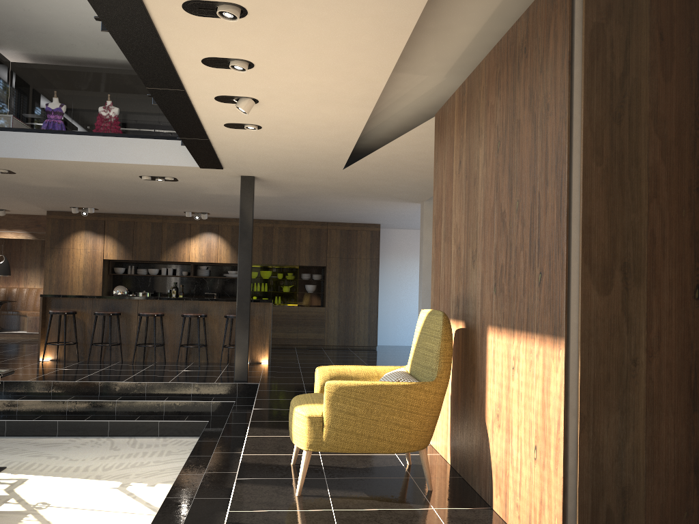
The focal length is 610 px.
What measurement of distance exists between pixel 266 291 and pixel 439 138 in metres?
8.84

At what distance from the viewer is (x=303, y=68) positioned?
13.4ft

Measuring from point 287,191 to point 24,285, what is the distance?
28.4ft

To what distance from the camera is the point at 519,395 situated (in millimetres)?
3070

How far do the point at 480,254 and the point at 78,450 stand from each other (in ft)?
16.2

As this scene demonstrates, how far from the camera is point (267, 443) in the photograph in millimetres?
4718

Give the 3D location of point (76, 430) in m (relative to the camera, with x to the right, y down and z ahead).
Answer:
(-3.13, 1.85, 6.95)

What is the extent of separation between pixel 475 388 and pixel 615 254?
4.73 ft

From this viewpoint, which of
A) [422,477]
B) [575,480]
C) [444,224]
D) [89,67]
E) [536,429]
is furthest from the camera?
[89,67]

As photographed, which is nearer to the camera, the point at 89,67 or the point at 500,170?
the point at 500,170

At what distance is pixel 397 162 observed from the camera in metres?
6.88

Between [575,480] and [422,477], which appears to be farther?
[422,477]

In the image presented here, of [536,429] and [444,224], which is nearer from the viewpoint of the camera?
[536,429]

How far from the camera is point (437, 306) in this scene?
15.6 feet

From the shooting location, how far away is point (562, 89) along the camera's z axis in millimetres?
2697

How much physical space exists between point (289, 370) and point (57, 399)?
3.17m

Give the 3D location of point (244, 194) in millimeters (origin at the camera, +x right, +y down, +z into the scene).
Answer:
(-1386, -992, 7952)

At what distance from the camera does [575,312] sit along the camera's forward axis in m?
2.63

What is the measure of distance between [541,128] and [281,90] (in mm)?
2261

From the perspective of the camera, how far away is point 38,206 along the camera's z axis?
1169cm

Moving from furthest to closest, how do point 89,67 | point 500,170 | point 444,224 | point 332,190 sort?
point 89,67 > point 332,190 > point 444,224 > point 500,170

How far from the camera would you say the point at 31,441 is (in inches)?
264

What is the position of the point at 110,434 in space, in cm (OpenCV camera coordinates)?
(-276, 190, 699)
